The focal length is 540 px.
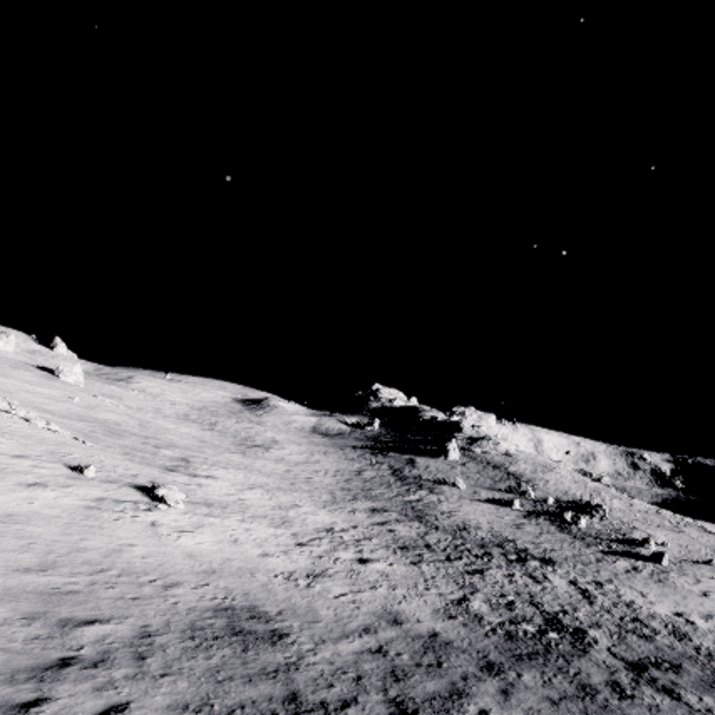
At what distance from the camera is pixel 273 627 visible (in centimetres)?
1381

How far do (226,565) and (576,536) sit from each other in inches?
1442

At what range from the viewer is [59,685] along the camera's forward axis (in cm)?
844

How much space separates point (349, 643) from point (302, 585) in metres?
5.39

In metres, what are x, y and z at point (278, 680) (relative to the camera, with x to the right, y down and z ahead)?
(-1.54, 6.51, 10.25)

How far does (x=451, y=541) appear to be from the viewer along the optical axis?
33204 millimetres

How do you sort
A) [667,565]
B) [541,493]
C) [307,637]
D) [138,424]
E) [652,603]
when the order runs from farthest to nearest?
1. [541,493]
2. [138,424]
3. [667,565]
4. [652,603]
5. [307,637]

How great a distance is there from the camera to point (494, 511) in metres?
52.3

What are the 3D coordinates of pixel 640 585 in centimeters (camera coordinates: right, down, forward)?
(1648, 1343, 2880)

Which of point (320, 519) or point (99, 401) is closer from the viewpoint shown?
point (320, 519)

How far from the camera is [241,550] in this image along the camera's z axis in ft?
70.5

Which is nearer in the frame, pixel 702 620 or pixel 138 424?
pixel 702 620

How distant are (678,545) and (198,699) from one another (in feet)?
176

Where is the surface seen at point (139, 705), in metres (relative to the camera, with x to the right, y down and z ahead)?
(-3.39, 5.53, 8.21)

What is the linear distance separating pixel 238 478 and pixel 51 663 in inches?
1305

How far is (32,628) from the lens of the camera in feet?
34.7

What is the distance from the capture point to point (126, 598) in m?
13.5

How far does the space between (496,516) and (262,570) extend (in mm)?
35462

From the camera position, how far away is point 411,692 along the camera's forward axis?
10.7 meters

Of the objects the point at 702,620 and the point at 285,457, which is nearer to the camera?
the point at 702,620

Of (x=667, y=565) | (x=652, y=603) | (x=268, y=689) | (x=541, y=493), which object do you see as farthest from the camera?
(x=541, y=493)

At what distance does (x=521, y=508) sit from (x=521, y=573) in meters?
30.3

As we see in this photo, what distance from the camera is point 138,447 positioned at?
3987 centimetres
